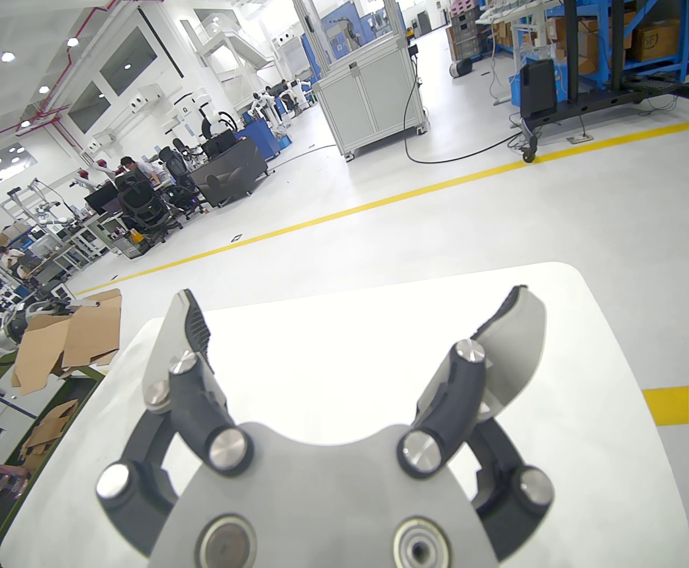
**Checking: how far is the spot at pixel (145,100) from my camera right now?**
~4.35 metres

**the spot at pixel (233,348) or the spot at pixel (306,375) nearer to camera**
the spot at pixel (306,375)

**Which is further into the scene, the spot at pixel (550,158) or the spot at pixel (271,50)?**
the spot at pixel (271,50)

